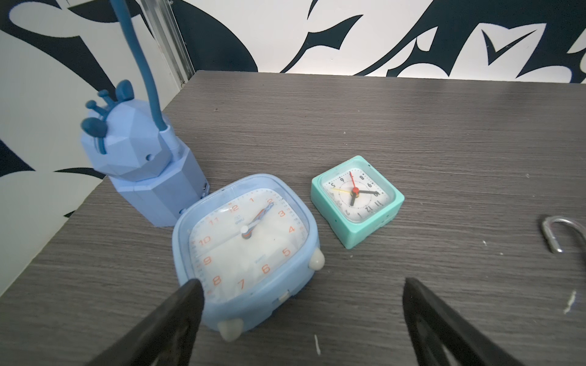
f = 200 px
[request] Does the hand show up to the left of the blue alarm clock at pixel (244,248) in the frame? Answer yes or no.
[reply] No
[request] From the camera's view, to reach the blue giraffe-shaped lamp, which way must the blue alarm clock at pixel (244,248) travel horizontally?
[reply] Left
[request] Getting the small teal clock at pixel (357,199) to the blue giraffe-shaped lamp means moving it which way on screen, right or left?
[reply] Left
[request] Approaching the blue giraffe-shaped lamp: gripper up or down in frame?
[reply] Up
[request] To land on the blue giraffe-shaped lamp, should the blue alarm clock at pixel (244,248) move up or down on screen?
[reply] Up
